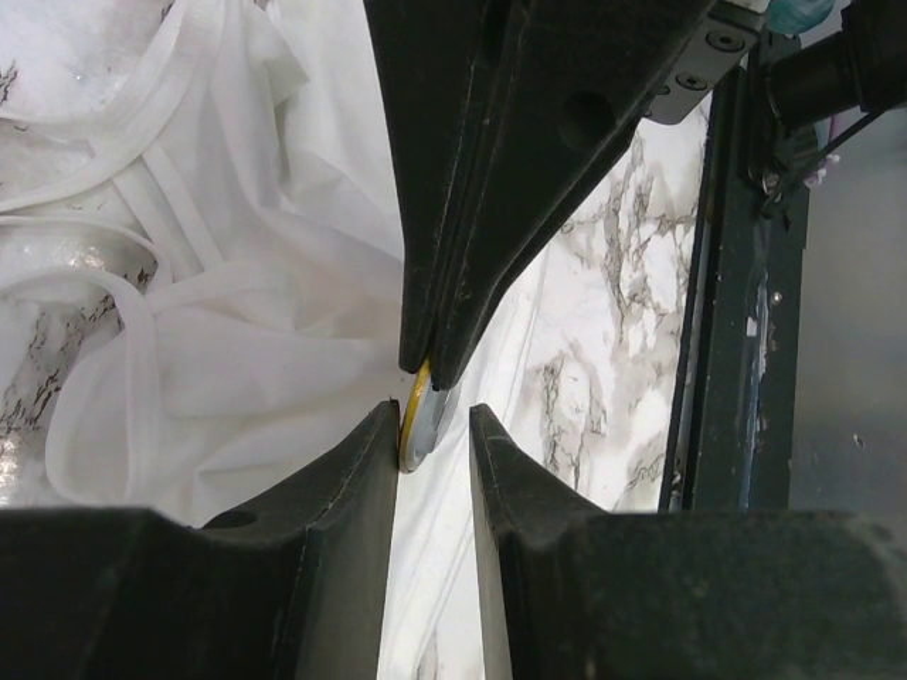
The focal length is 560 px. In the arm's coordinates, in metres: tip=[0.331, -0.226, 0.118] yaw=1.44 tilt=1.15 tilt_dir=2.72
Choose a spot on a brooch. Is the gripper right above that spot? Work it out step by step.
Brooch: at (420, 418)
Spot straight below the gripper: (433, 416)
Offset right in the image ~ -0.010 m
Offset up in the image ~ -0.001 m
Image right, in the arm's axes = (cos(yaw), sin(yaw)) = (cos(1.44), sin(1.44)) = (0.130, 0.991)
Image up, in the arm's axes = (-sin(yaw), cos(yaw)) = (-0.991, 0.130)
Move = offset right * image right + offset up * image up = -0.010 * (0.130, 0.991) + (-0.001) * (-0.991, 0.130) = (0.000, -0.010) m
New position = tip + move = (0.331, -0.226) + (0.000, -0.010) = (0.331, -0.236) m
Distance to move = sqrt(0.000**2 + (-0.010)**2) = 0.010 m
Lined up (within 0.02 m)? 0.010 < 0.02, so yes
